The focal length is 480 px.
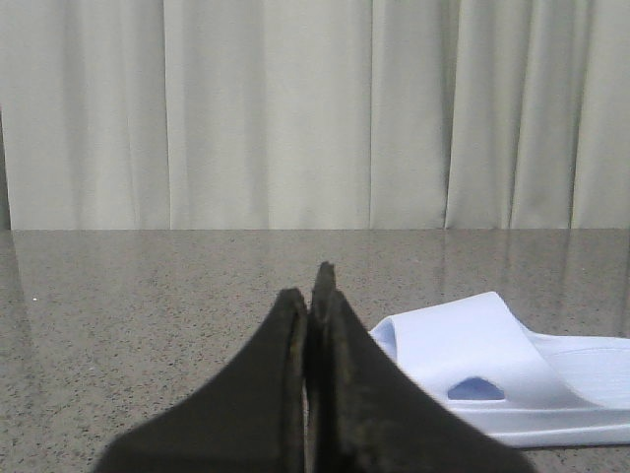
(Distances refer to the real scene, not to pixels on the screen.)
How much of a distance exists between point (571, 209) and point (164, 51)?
2.150 feet

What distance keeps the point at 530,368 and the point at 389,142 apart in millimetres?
487

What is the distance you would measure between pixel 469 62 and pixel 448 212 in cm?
21.8

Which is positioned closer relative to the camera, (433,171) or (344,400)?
(344,400)

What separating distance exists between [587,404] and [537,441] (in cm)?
3.4

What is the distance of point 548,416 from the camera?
0.875 feet

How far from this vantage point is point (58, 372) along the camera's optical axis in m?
0.352

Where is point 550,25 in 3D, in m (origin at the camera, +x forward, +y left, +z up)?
(0.683, -0.329, 0.265)

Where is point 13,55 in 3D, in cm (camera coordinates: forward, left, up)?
(70.4, 43.8, 23.0)

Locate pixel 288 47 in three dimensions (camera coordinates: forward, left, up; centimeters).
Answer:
(69.5, 3.9, 23.9)

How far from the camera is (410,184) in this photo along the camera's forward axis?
733 mm

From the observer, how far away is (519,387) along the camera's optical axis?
26.7cm

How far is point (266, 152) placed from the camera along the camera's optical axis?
73.4 centimetres

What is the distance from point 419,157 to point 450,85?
0.110 meters

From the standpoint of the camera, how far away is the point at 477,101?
695 millimetres

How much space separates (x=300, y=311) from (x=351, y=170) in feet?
2.069

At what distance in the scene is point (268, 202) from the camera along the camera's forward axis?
0.756 meters

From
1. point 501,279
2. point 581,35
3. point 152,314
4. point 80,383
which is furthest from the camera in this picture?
point 581,35

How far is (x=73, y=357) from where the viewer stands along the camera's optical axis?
1.228ft

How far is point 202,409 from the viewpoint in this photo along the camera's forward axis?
66 millimetres

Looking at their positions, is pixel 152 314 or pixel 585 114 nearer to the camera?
pixel 152 314

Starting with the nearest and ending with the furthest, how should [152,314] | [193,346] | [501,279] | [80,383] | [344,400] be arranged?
[344,400]
[80,383]
[193,346]
[152,314]
[501,279]
